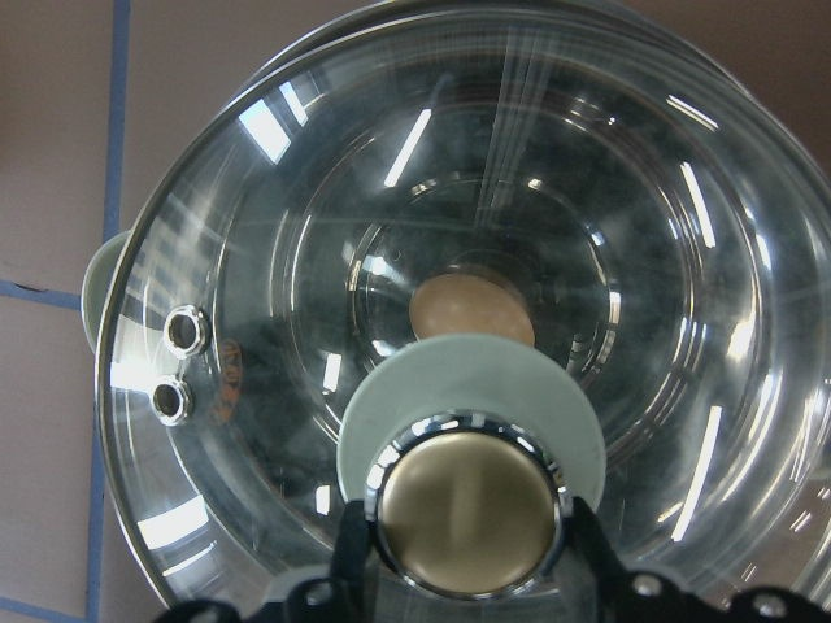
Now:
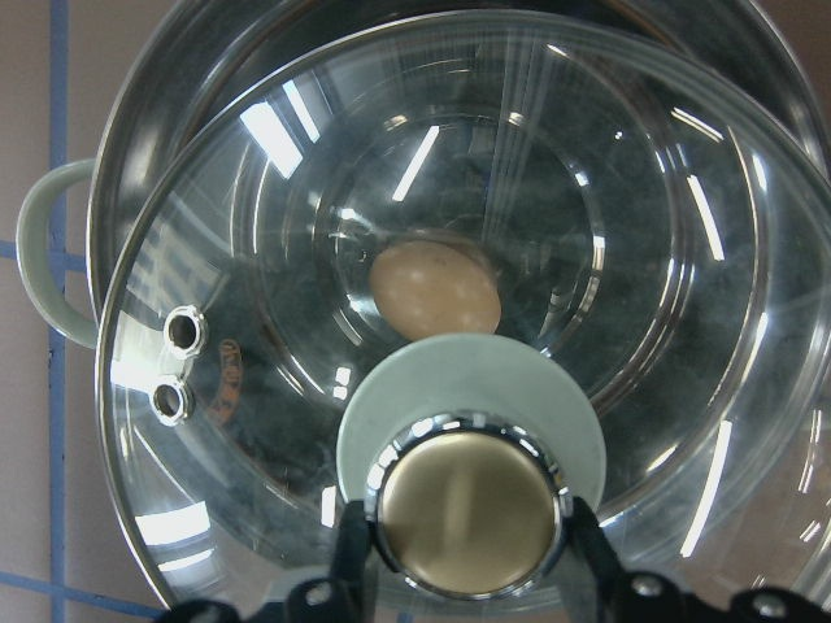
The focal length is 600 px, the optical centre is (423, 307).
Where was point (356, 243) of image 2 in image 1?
[387, 295]
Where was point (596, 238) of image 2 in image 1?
[612, 293]
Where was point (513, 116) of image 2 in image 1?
[533, 182]
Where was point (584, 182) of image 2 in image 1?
[600, 242]
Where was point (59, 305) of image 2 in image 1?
hidden
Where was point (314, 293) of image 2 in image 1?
[346, 344]
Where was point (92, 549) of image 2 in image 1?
[127, 587]
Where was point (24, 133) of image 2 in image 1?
[81, 193]
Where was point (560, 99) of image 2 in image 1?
[575, 167]
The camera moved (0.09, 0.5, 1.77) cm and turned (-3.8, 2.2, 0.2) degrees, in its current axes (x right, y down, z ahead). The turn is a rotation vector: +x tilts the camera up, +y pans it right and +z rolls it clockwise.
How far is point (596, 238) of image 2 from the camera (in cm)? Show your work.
Match in image 1: (612, 293)
Lens distortion: small
With the camera's turn undone = (612, 293) rotated by (3.8, -2.2, -0.2) degrees = (587, 253)
Parallax in y = 253 - 238 = 15 px
Pixels from centre = 253 - 307 = -54 px
Depth = (focal length × move down - pixels from centre × move ahead) / parallax = (600 × 0.5 - (-54) × 1.77) / 15 = (300 - (-95.58)) / 15 = 395.58 / 15 = 26.4 cm
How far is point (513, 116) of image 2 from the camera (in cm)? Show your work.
Match in image 1: (533, 182)
Lens distortion: small
With the camera's turn undone = (533, 182) rotated by (3.8, -2.2, -0.2) degrees = (510, 140)
Parallax in y = 140 - 116 = 24 px
Pixels from centre = 140 - 307 = -167 px
Depth = (focal length × move down - pixels from centre × move ahead) / parallax = (600 × 0.5 - (-167) × 1.77) / 24 = (300 - (-295.59)) / 24 = 595.59 / 24 = 24.8 cm
